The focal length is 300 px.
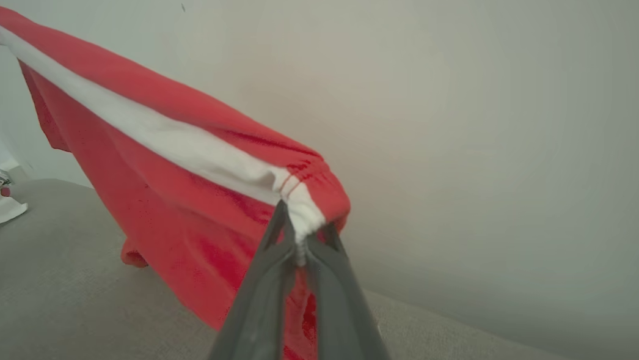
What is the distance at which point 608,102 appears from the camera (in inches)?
9.38

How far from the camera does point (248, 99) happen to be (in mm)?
399

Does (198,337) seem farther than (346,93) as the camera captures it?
No

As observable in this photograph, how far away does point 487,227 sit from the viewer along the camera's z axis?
0.327m

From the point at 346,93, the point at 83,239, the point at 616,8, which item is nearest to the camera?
the point at 616,8

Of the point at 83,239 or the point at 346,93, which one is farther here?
the point at 83,239

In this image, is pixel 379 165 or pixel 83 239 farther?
pixel 83 239

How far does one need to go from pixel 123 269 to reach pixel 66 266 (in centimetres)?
8.3

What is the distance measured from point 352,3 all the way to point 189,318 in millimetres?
347

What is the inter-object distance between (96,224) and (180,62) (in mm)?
281

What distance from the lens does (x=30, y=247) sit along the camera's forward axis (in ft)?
1.317

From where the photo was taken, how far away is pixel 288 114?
1.251 feet

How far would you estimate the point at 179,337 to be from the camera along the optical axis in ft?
0.872

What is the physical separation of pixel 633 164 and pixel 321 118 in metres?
0.293

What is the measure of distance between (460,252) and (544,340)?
153mm

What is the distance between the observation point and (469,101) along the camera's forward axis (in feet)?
0.932

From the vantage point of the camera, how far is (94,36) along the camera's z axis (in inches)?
19.21

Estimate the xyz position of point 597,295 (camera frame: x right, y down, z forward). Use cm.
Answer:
(29.0, 12.0, 30.0)

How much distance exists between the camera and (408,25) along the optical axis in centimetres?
28.0

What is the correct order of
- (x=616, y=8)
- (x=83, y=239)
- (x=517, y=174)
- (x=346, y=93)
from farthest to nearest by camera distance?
(x=83, y=239) → (x=346, y=93) → (x=517, y=174) → (x=616, y=8)

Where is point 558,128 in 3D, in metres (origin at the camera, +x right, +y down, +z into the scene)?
(0.207, -0.044, 0.260)

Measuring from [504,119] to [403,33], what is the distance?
0.122 metres

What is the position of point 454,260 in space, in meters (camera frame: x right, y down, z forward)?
(0.164, 0.098, 0.362)
